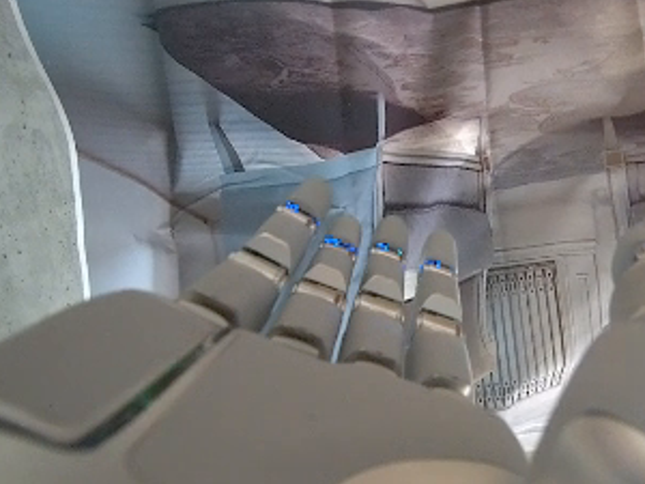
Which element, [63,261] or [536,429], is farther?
[63,261]

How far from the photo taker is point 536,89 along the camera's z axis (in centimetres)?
63.2

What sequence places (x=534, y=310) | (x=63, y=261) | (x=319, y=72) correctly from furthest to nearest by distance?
(x=63, y=261)
(x=534, y=310)
(x=319, y=72)

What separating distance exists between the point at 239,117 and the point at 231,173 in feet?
0.215

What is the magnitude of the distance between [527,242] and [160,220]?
481 millimetres

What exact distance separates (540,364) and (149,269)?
0.517 meters

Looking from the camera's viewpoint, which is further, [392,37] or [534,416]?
[534,416]

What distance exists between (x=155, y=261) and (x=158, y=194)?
0.075m

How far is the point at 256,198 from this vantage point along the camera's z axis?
0.604 meters

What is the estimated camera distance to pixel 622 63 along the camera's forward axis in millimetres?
605

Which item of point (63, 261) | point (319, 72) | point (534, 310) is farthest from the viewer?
point (63, 261)

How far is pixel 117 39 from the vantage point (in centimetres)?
60.9

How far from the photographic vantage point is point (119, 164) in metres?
0.596

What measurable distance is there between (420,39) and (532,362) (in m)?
0.436

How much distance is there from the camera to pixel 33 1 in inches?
23.29

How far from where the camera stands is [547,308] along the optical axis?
24.29 inches

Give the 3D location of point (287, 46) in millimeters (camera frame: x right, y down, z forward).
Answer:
(-31, -192, 536)

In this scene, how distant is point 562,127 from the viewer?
634 millimetres

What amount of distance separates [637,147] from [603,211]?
10.0cm

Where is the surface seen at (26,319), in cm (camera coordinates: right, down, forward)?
(-36.2, 9.4, 73.0)

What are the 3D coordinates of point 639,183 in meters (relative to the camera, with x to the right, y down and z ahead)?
(0.446, -0.077, 0.590)

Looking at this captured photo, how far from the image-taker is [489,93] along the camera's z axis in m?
0.646

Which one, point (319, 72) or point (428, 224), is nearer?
point (319, 72)
